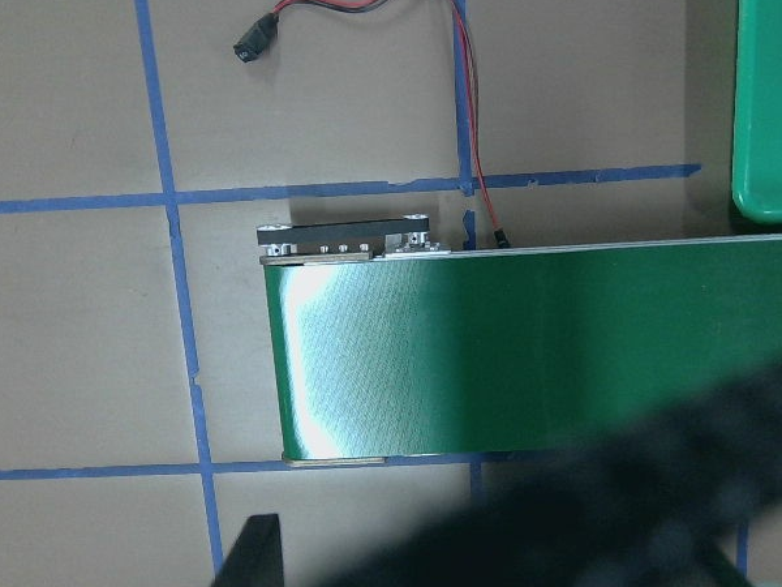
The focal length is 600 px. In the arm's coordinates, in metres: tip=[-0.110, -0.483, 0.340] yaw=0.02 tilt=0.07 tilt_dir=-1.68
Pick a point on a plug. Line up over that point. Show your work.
Plug: pixel (254, 43)
Spot straight below the gripper: (436, 317)
Gap right in the picture ≈ -0.130 m
Gap up in the picture ≈ 0.198 m
Picture right, in the arm's axes = (cos(yaw), sin(yaw)) = (cos(0.02), sin(0.02)) = (1.000, 0.020)
Picture up, in the arm's axes = (-sin(yaw), cos(yaw)) = (-0.020, 1.000)
Move = gap right × picture right + gap up × picture up = -0.130 × (1.000, 0.020) + 0.198 × (-0.020, 1.000) = (-0.134, 0.195) m
Target = tip + move = (-0.110, -0.483) + (-0.134, 0.195) = (-0.244, -0.288) m
Length of the move = √((-0.134)² + 0.195²) = 0.237 m
Lined up to begin with (within 0.02 m)? 0.237 ≥ 0.02, so no
